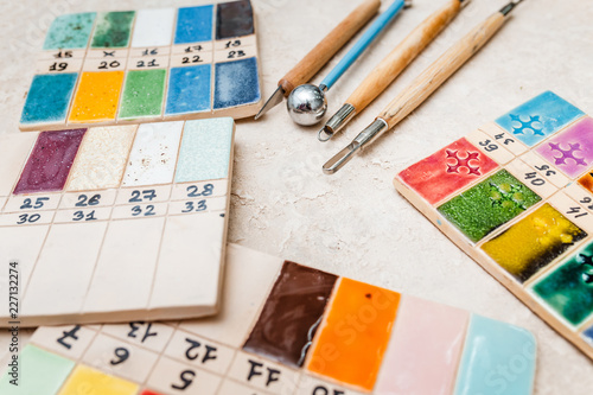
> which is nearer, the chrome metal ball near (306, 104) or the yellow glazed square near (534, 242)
The yellow glazed square is in front.
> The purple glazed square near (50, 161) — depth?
Approximately 0.286 m.
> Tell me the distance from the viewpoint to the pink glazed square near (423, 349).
Roughly 0.240 m from the viewpoint.
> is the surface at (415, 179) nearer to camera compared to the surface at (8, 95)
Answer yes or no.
yes
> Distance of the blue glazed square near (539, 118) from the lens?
Maybe 0.300 m.
